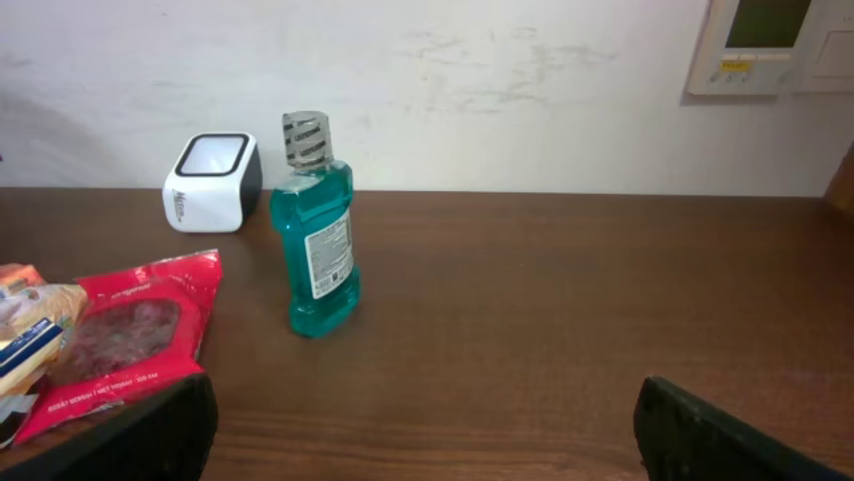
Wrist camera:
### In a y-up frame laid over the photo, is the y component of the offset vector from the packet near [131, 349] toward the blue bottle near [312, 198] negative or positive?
positive

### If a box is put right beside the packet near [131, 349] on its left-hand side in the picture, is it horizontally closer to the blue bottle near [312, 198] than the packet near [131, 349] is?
no

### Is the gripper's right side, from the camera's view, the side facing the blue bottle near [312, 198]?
no

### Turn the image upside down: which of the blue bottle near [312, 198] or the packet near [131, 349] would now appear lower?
the blue bottle

